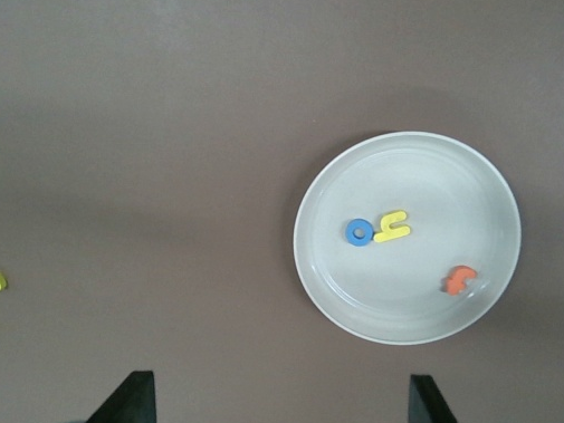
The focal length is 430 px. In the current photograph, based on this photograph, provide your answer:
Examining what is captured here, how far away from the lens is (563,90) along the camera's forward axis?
1.132 ft

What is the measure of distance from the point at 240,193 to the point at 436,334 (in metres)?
0.226

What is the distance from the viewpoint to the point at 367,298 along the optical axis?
0.409 m

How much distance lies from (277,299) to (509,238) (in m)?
0.224

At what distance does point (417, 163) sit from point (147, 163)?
9.70 inches

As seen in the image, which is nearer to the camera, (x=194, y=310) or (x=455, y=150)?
(x=455, y=150)

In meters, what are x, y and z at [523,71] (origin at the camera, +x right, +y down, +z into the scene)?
(0.200, -0.116, 0.347)

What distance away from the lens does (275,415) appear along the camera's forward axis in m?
0.463

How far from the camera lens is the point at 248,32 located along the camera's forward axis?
37.3 cm

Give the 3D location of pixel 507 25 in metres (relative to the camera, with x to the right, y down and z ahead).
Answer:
(0.183, -0.152, 0.340)

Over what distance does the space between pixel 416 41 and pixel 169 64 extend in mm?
212

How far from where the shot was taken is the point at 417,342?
1.291ft

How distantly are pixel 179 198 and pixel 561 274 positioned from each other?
0.367 m

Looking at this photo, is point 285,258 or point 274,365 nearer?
point 285,258

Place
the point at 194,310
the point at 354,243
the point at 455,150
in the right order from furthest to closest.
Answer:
the point at 194,310, the point at 354,243, the point at 455,150

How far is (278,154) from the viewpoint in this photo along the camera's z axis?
0.395m

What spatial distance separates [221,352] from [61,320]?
6.89 inches

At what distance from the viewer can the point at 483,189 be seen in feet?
1.187

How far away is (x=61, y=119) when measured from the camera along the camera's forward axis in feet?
1.367

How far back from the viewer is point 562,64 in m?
0.341

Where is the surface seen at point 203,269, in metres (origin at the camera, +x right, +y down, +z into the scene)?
(-0.077, 0.058, 0.435)

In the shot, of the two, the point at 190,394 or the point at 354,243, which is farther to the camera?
the point at 190,394

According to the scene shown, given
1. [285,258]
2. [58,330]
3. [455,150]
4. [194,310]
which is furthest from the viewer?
[58,330]
